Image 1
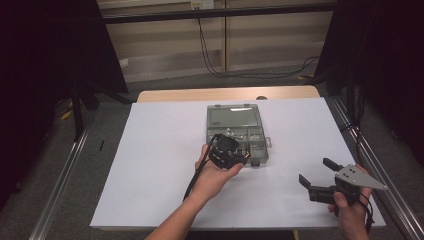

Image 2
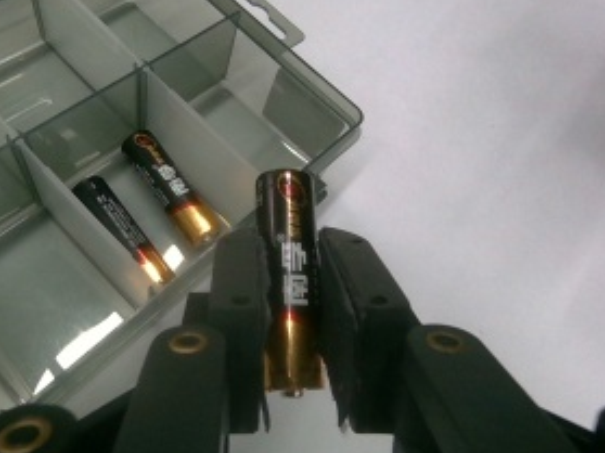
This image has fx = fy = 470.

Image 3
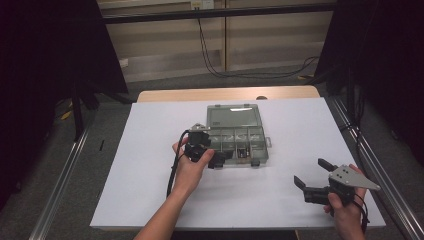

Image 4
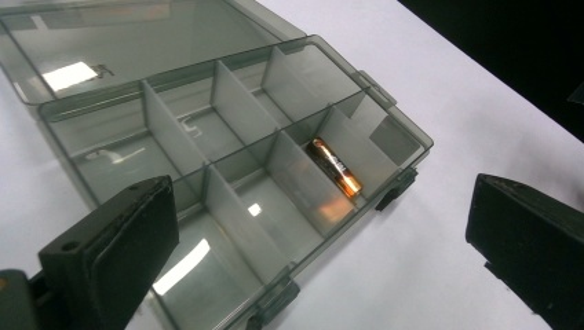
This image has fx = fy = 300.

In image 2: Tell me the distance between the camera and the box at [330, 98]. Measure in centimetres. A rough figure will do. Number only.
18
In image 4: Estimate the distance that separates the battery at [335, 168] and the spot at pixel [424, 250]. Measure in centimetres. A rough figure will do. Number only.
9
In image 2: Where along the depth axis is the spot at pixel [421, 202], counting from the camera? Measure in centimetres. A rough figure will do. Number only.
22
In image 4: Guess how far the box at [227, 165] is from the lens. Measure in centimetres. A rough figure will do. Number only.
16
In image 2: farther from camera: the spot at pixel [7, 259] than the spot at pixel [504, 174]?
no
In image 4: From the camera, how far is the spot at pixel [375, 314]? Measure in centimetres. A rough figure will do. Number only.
17
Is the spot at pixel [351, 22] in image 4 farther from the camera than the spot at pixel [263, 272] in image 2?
yes
